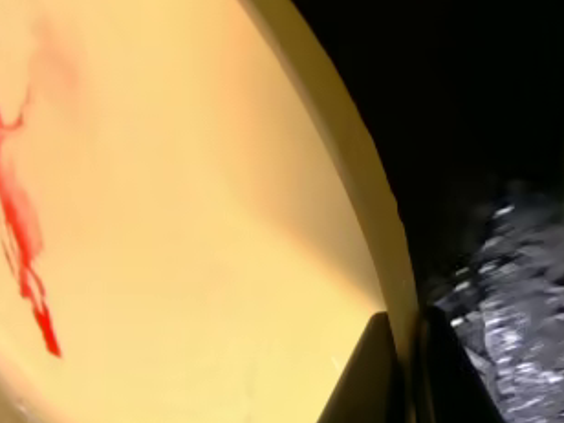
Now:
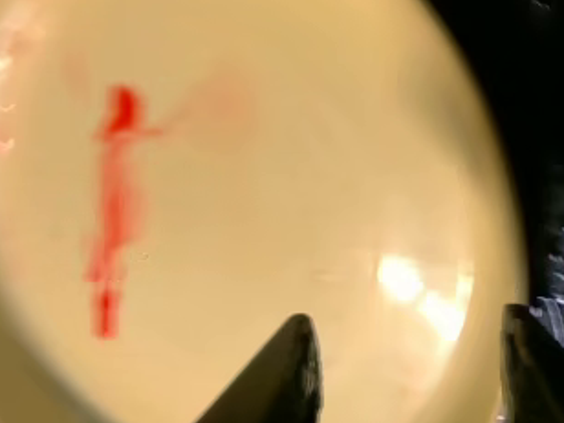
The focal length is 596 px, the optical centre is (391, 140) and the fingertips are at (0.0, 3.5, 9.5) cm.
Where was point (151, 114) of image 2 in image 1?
[3, 106]
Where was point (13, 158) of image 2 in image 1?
out of view
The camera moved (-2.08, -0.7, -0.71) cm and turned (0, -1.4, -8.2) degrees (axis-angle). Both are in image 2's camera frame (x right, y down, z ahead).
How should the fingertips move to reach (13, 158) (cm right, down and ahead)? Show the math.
Match in image 1: out of view, so can't triangulate
Estimated depth ≈ 17.3 cm
Right of the camera = (x - centre x) * depth / focal length = (13 - 391) * 17.3 / 596 = -11.0 cm
Down from the camera = (y - centre y) * depth / focal length = (158 - 140) * 17.3 / 596 = 0.5 cm
From the fingertips = (right, down, depth) - fingertips = (-11.0, 0.5, 17.3) - (0.0, 3.5, 9.5) = (-11.0, -3.0, 7.8) cm
Would closing now pinch that exact spot? no
